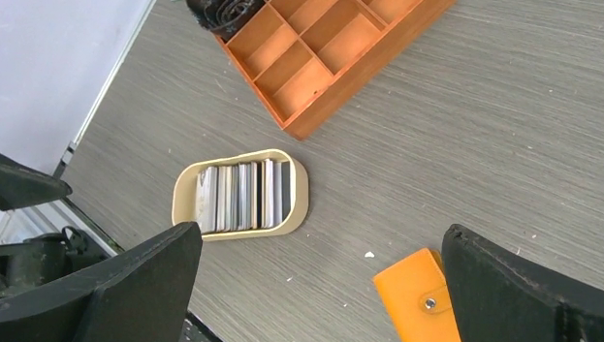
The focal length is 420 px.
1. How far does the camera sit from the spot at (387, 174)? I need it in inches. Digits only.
19.0
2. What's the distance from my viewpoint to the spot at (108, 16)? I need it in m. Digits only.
0.827
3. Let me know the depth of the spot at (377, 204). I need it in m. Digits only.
0.480
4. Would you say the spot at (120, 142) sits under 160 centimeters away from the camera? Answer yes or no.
yes
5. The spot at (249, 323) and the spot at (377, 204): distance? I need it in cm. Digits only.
21.8
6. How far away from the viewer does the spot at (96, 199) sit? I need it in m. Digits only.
0.726
